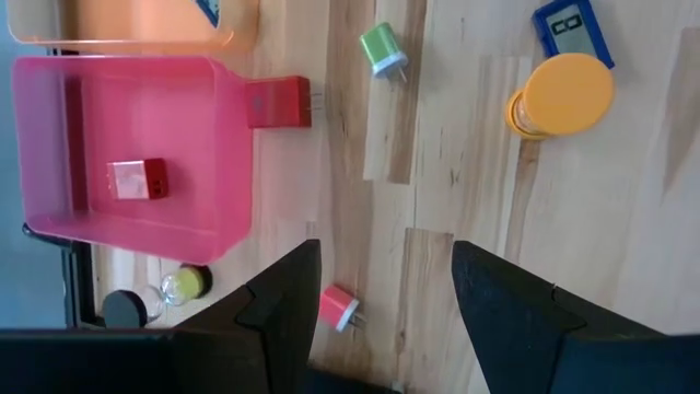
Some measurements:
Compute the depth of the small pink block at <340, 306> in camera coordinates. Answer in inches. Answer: 13.1 in or so.
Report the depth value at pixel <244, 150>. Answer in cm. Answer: Pixel <244, 150> sits about 35.2 cm away.
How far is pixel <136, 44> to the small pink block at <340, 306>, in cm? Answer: Straight line: 31.0 cm.
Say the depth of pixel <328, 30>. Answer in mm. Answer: Depth: 326 mm.
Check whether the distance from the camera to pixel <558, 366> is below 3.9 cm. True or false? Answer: false
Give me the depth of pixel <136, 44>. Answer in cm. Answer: 32.6 cm or so.
